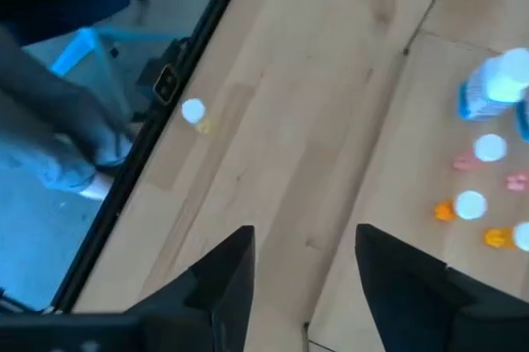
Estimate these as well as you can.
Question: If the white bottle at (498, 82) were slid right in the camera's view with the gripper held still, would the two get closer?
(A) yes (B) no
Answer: B

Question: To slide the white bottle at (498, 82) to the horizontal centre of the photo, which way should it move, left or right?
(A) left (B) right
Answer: A

